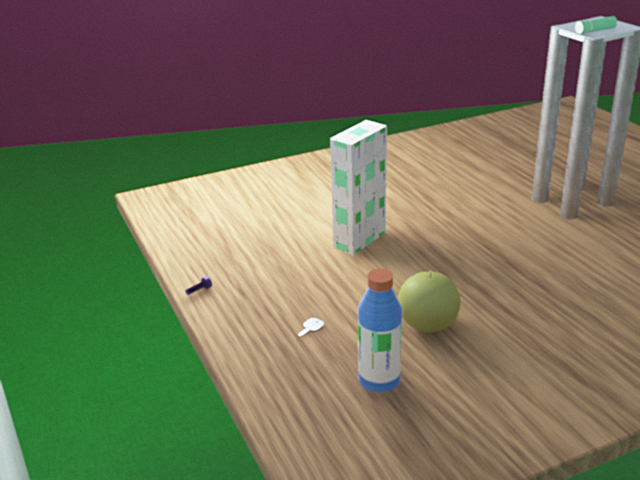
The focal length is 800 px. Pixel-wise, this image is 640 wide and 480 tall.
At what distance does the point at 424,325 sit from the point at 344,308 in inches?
5.39

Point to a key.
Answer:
[312,326]

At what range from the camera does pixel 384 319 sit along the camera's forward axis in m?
0.933

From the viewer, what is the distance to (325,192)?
4.823ft

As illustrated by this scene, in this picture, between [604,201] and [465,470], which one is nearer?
[465,470]

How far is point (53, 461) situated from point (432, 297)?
128.2 centimetres

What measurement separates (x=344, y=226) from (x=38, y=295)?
5.371ft

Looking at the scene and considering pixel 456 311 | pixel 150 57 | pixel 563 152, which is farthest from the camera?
pixel 150 57

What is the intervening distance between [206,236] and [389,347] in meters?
0.492

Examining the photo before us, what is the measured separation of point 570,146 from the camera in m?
1.299

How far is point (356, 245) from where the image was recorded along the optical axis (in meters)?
1.272

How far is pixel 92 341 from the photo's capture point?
92.67 inches

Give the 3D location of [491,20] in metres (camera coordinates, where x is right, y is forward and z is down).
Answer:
(0.799, 3.719, -1.023)

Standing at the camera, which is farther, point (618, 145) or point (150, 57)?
point (150, 57)

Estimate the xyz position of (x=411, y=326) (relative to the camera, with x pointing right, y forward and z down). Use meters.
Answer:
(0.124, 1.077, 0.117)

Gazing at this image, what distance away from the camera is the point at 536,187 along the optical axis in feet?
4.585

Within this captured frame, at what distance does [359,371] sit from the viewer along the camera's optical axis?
99.5cm

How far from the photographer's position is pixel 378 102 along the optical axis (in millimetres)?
3832

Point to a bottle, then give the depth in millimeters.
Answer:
[379, 334], 943 millimeters
